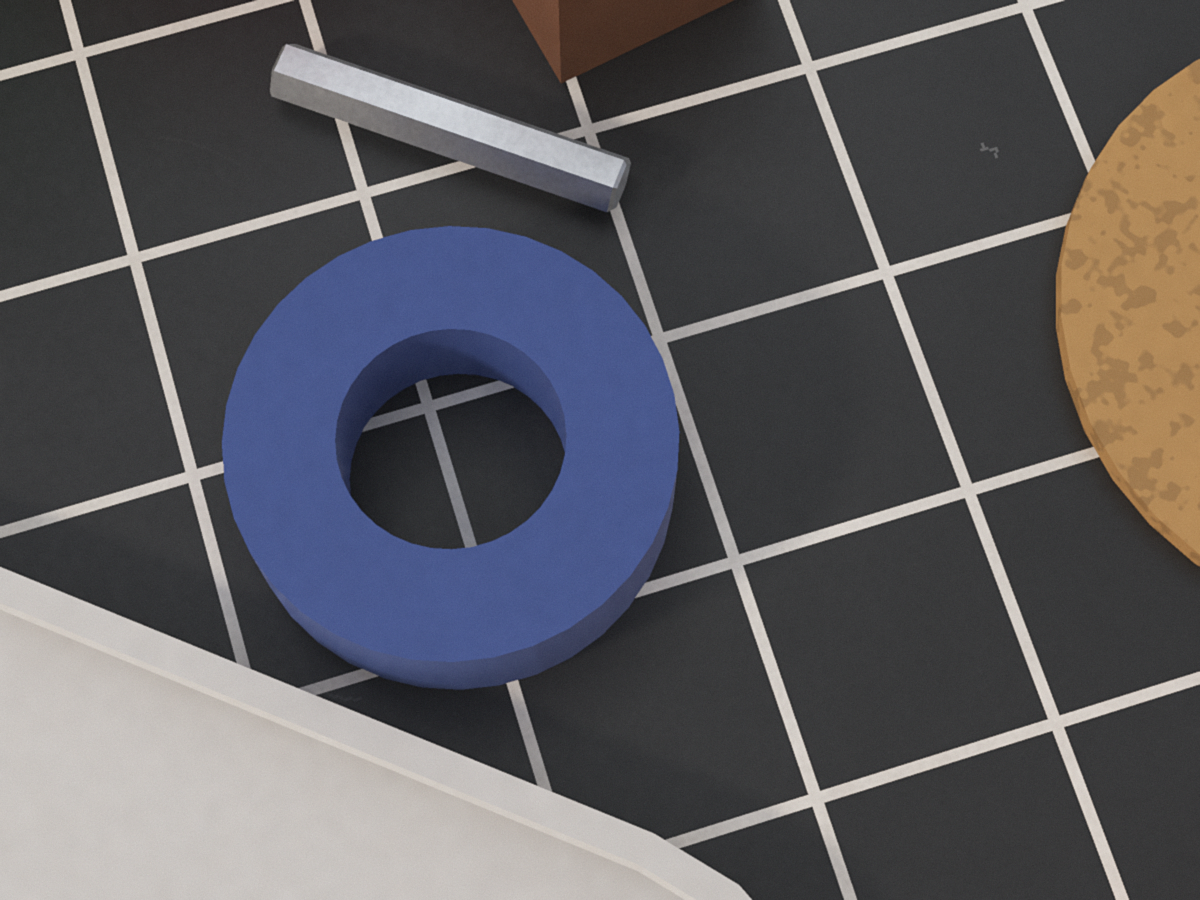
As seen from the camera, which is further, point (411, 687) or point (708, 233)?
point (708, 233)

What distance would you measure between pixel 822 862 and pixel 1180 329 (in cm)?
9.5

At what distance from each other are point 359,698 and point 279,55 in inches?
3.88

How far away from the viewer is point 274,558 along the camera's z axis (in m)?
0.300

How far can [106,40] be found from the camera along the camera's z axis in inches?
13.56

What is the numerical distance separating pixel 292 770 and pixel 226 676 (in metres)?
0.016

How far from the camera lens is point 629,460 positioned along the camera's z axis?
30.4 cm

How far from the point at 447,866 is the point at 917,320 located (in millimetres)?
106

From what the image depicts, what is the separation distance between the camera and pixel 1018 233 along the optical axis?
33.5 centimetres

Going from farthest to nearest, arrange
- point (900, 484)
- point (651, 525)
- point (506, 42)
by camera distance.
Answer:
point (506, 42) > point (900, 484) > point (651, 525)

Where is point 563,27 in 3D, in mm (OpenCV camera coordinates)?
(-5, -62, 326)

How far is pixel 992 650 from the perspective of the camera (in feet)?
1.036

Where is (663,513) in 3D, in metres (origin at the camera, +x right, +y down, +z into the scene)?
(0.009, 0.009, 0.302)

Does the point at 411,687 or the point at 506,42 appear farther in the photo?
the point at 506,42

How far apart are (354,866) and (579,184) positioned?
0.345 feet

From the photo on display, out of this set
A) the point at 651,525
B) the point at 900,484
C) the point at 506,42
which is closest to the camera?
the point at 651,525

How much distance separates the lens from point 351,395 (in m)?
0.310

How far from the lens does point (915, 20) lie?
1.135ft

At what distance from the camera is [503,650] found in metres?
0.296

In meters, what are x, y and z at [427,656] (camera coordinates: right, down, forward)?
(-0.023, 0.028, 0.296)

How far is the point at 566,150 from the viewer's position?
0.330 meters

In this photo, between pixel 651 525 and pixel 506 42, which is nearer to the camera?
pixel 651 525

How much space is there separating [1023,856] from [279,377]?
12.3 centimetres
